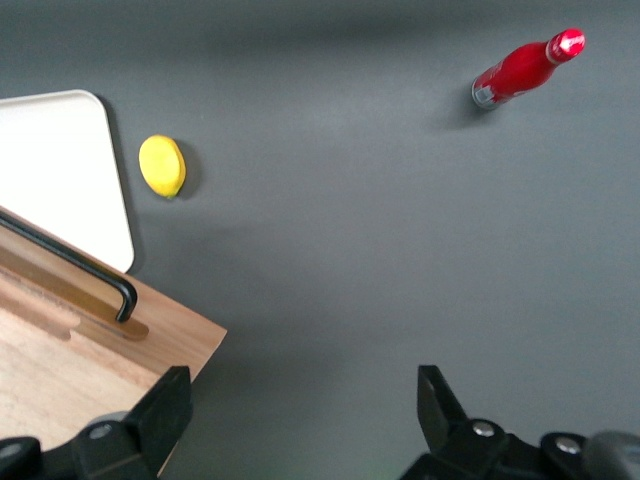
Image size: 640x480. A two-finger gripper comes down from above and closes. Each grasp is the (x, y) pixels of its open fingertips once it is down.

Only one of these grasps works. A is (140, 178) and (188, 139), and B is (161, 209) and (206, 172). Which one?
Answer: A

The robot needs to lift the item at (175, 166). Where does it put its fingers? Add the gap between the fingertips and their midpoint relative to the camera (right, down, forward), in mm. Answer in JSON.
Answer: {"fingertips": [[145, 185], [192, 149]], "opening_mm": 86, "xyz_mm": [-224, -105, 553]}

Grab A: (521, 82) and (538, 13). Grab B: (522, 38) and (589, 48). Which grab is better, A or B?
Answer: B

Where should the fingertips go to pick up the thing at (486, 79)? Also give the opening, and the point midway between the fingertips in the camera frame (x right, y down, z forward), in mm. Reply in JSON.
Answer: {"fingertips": [[538, 34], [558, 77]], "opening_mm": 50, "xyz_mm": [240, -197, 409]}

